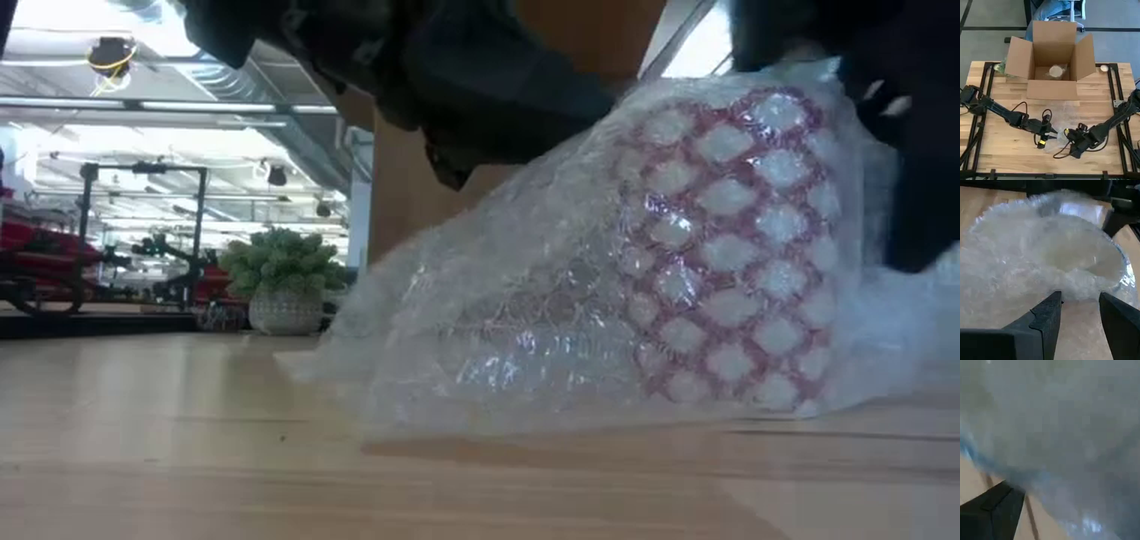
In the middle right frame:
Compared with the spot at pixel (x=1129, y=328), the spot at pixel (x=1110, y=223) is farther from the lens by 4.4 inches.
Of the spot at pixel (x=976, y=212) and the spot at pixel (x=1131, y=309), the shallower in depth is the spot at pixel (x=1131, y=309).
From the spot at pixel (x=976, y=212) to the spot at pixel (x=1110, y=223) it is 12.2 inches.
